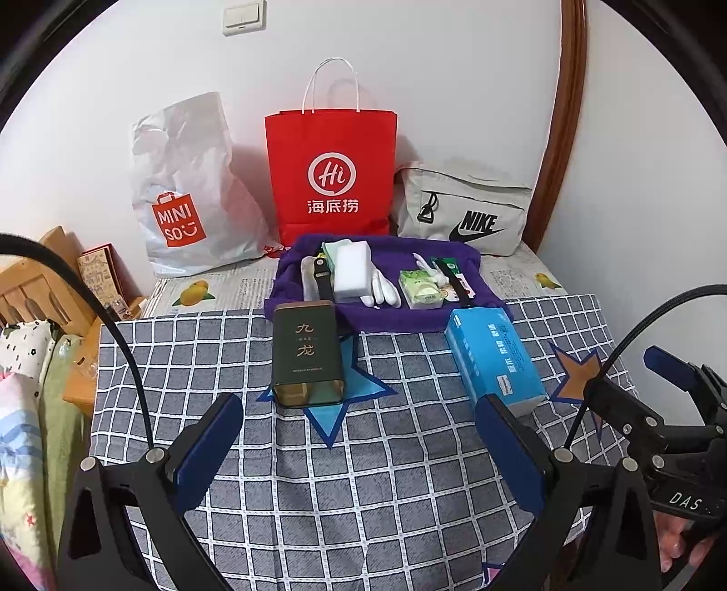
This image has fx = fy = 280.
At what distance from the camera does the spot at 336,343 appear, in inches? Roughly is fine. 13
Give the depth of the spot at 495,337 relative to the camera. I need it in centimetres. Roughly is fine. 33
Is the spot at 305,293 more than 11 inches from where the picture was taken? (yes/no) yes
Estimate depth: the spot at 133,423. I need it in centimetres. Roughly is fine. 27
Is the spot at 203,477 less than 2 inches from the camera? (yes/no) no
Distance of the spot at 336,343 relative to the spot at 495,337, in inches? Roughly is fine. 8
